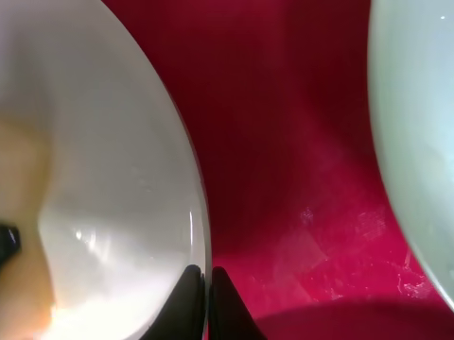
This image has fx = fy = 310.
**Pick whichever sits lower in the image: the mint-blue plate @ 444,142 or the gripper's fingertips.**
the gripper's fingertips

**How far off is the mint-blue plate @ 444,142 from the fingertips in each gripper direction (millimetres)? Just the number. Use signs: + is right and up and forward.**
57, 47, -4

